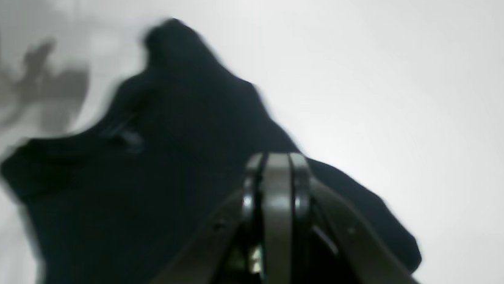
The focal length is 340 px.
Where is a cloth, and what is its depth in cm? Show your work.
Pixel: (119, 185)
Opposite edges: (40, 250), (239, 78)
Size in the image = √((239 - 40)² + (250 - 78)²) = 263 px
True size ≈ 20.6 cm
Distance = focal length × true size / size in the image = 340 × 20.6 / 263 = 26.6 cm
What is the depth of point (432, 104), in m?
0.237
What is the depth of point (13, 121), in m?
0.284
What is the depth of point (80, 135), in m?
0.272
